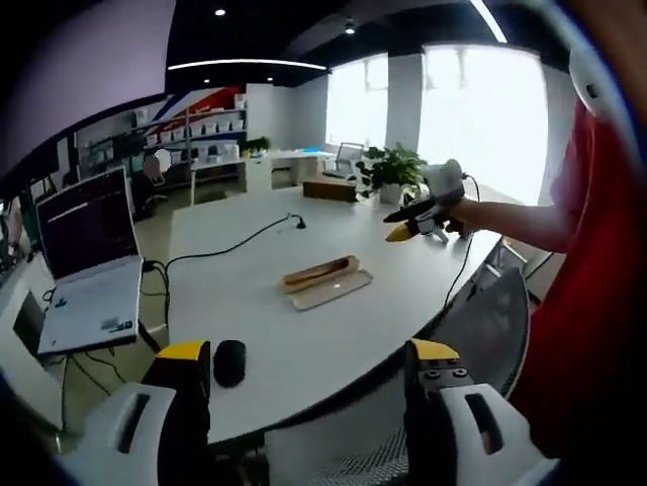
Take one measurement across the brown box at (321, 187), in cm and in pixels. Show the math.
Actual size ≈ 30.7 cm
Endpoints: (302, 185), (355, 191)
Size in pixels = sqrt((355 - 302)^2 + (191 - 185)^2) = 53 px
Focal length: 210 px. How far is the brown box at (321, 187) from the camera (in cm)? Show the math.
Distance = focal length * actual size / size in pixels = 210 * 30.7 / 53 = 121.6 cm
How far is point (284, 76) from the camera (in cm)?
443.6
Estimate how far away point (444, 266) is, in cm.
64.9
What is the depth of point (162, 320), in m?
1.314
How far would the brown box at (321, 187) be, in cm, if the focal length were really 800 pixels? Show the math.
Distance = focal length * actual size / size in pixels = 800 * 30.7 / 53 = 463.4 cm
